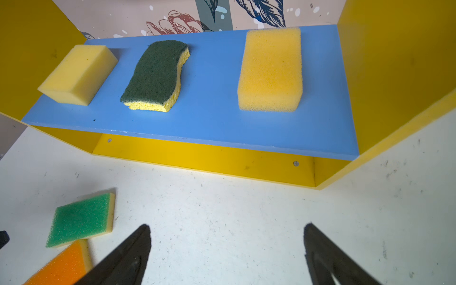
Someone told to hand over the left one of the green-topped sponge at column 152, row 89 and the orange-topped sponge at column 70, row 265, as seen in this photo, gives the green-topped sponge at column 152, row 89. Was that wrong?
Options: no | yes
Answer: yes
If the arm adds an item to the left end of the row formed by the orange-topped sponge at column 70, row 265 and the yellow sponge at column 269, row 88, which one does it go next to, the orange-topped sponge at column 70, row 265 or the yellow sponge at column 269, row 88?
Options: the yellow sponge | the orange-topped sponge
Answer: the orange-topped sponge
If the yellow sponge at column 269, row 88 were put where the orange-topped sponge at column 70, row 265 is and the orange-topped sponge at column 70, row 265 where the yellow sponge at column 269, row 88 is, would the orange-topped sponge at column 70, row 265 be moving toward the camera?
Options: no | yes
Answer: yes
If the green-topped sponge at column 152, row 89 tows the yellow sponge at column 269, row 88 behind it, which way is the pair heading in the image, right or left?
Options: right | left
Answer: left
